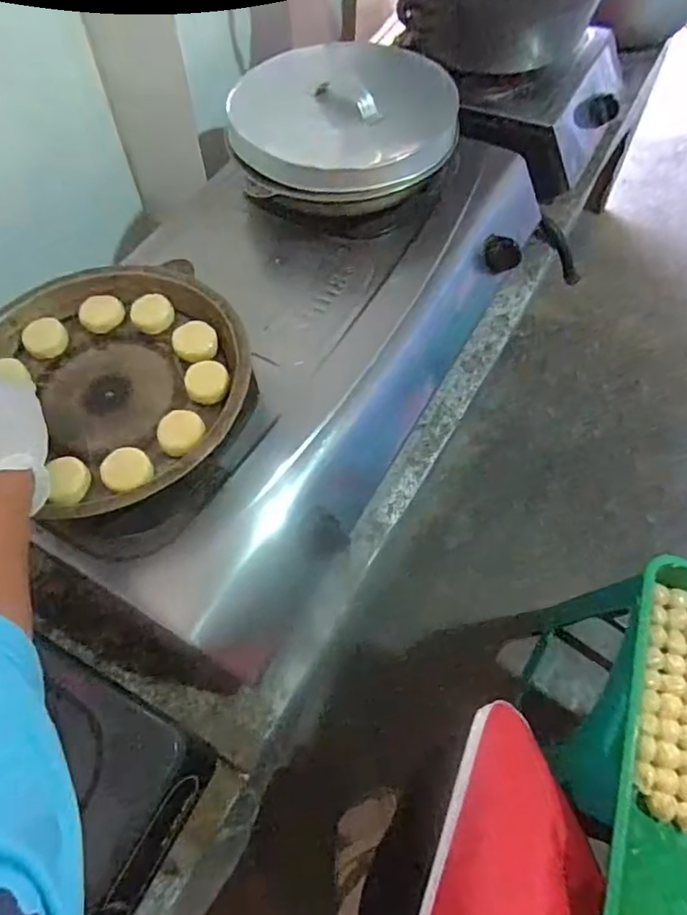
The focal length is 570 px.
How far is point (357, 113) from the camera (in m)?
0.620
